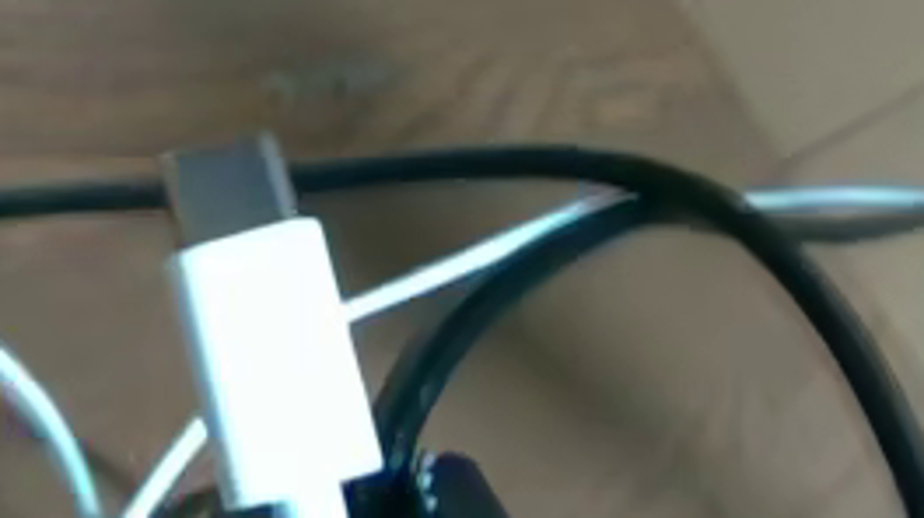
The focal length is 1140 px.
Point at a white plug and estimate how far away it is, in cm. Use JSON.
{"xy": [274, 365], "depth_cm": 8.3}
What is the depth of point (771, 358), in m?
0.634
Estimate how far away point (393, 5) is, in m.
0.552
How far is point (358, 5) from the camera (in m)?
0.529
